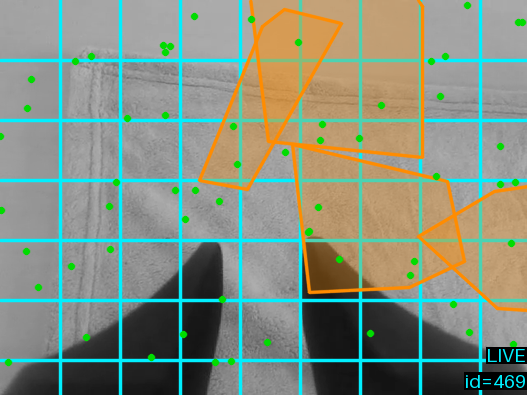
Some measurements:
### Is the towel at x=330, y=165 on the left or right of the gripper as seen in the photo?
right

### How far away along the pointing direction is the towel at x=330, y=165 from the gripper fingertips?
7.7 inches

